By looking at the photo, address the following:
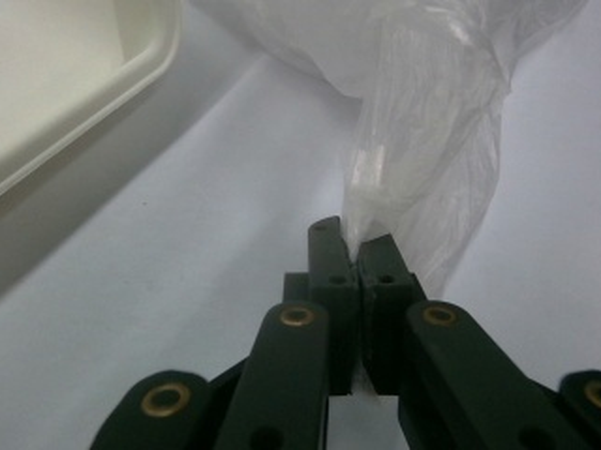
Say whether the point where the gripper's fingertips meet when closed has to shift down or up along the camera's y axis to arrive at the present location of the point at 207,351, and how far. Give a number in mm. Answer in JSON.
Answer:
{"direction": "down", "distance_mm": 24}

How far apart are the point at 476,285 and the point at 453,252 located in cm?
1.8

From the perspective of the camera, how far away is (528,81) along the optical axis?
162 millimetres

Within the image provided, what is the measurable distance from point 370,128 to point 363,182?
0.058 ft

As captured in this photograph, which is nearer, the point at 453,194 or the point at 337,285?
the point at 337,285

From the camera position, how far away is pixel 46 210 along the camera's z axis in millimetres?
114

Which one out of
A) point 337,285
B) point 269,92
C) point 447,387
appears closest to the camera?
point 447,387

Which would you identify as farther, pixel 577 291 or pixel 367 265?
pixel 577 291

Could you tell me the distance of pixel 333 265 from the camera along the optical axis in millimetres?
85

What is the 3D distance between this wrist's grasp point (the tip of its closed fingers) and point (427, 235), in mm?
24

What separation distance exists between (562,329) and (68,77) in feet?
0.572

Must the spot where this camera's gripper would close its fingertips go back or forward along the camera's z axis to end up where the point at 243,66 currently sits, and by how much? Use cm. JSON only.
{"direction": "forward", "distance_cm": 3.4}

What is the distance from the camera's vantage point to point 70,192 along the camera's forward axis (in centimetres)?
11.7

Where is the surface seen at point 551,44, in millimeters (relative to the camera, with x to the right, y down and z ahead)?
(109, -79, 174)

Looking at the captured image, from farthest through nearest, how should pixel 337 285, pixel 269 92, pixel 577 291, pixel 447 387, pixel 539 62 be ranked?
pixel 539 62 > pixel 269 92 > pixel 577 291 > pixel 337 285 > pixel 447 387

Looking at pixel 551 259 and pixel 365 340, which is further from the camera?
pixel 551 259

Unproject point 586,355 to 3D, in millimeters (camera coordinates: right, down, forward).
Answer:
(81, 37, 114)

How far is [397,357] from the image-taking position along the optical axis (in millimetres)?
77

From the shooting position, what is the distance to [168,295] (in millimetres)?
108

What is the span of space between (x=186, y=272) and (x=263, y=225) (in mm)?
25

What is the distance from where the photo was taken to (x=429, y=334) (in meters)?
0.065

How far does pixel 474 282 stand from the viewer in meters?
0.114

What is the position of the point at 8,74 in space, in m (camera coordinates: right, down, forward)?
(-0.096, -0.050, 0.135)

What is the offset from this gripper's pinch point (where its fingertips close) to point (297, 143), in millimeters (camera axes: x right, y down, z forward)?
(-12, -34, 21)

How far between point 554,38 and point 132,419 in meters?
0.212

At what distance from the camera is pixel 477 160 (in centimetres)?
12.4

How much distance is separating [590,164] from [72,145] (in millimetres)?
177
